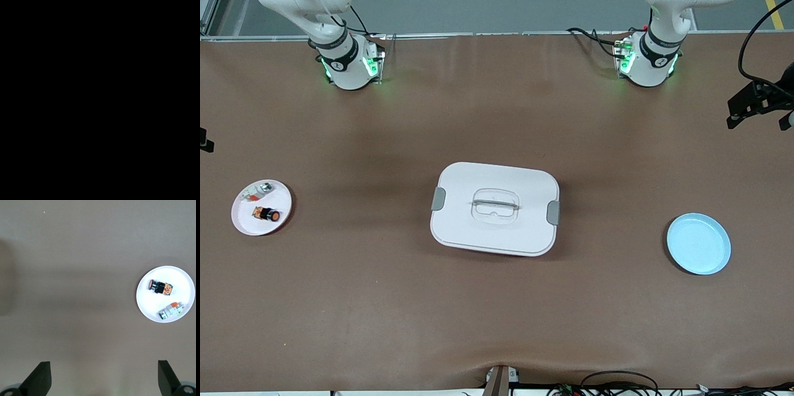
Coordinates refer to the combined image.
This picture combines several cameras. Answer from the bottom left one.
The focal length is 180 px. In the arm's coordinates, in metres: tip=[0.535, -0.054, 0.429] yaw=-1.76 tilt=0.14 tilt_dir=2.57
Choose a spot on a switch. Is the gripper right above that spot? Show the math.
Switch: pixel (159, 286)
Where the gripper would land: (118, 284)
Offset right in the image ≈ 0.129 m
Offset up in the image ≈ -0.002 m
Image right, in the arm's axes = (cos(yaw), sin(yaw)) = (cos(-1.76), sin(-1.76)) = (-0.188, -0.982)
Image up, in the arm's axes = (-sin(yaw), cos(yaw)) = (0.982, -0.188)
Move = offset right × image right + offset up × image up = 0.129 × (-0.188, -0.982) + (-0.002) × (0.982, -0.188) = (-0.026, -0.126) m
Goal = tip + move = (0.535, -0.054) + (-0.026, -0.126) = (0.509, -0.180) m
Length of the move = √((-0.026)² + (-0.126)²) = 0.129 m
Lined up (within 0.02 m)? 0.129 ≥ 0.02, so no
